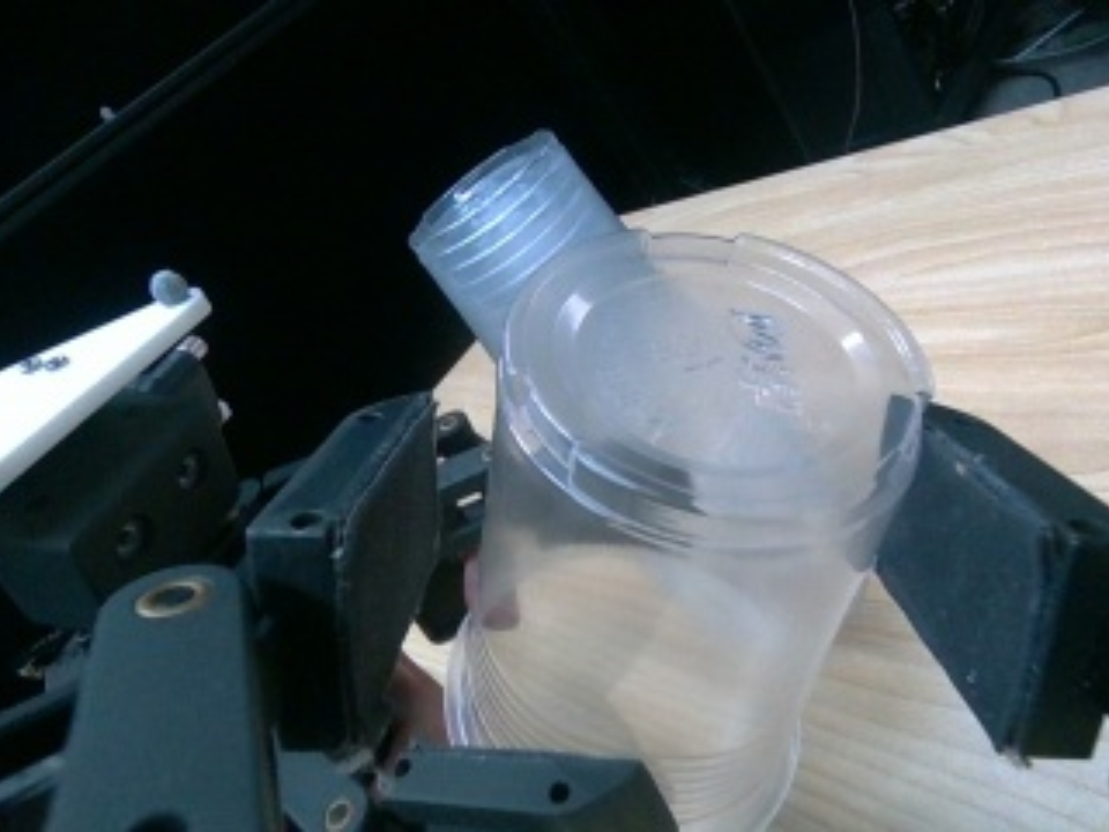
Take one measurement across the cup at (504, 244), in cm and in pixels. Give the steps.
Actual size ≈ 4.8 cm
Edges: (448, 294), (583, 175)
Size in the image = √((583 - 448)² + (294 - 175)²) = 180 px
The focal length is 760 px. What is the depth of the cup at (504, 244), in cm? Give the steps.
Distance = focal length × actual size / size in the image = 760 × 4.8 / 180 = 20.3 cm
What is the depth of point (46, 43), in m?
0.916
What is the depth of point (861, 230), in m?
0.436
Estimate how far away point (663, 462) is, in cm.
9.3
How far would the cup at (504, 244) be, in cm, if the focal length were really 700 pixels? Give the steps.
Distance = focal length × actual size / size in the image = 700 × 4.8 / 180 = 18.7 cm
